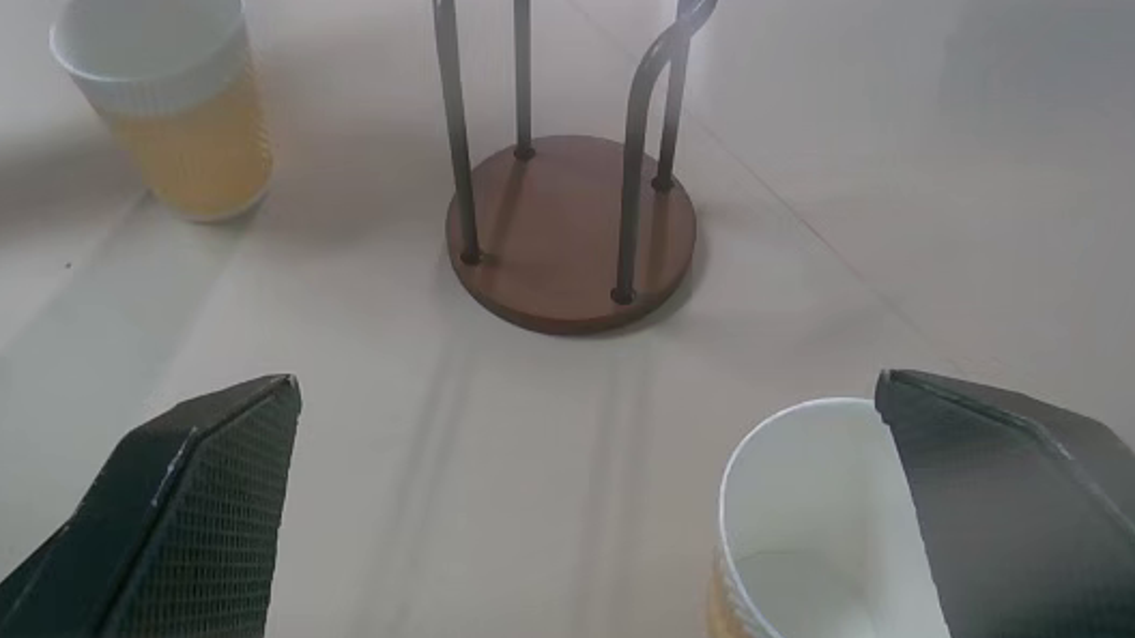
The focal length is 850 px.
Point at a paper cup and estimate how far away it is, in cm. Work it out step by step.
Pixel: (160, 59)
Opposite edges: (96, 110), (255, 81)
Apparent size = sqrt((255 - 96)**2 + (110 - 81)**2) = 162 px
True size ~ 6.0 cm
Depth = focal length * true size / apparent size = 850 * 6.0 / 162 = 31.5 cm
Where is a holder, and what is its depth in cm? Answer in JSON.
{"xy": [590, 220], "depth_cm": 35.7}
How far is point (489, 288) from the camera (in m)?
0.336
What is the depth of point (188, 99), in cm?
31.8
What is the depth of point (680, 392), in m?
0.316
